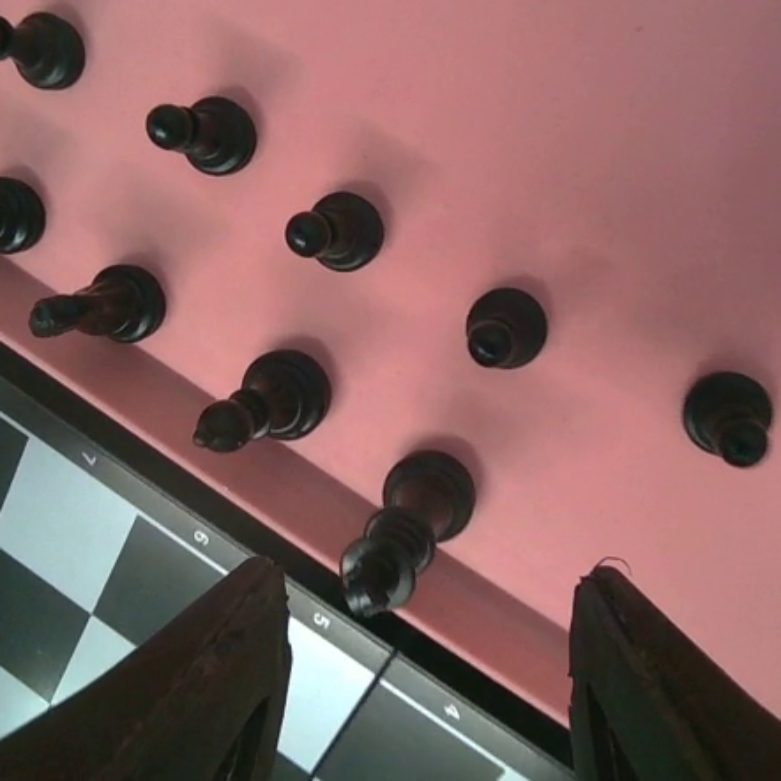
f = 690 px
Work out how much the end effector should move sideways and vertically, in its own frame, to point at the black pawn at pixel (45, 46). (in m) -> left 0.083 metres / up 0.068 metres
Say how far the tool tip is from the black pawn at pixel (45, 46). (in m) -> about 0.136 metres
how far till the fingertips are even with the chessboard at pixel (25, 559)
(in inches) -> about 2.1 inches
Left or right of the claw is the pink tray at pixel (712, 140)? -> right
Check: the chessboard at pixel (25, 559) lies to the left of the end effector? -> yes
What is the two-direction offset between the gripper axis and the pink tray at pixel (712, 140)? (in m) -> right 0.048 metres / up 0.053 metres
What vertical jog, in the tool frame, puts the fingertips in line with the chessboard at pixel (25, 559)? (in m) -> down 0.044 metres
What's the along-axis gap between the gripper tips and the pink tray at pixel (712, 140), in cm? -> about 5.5 centimetres
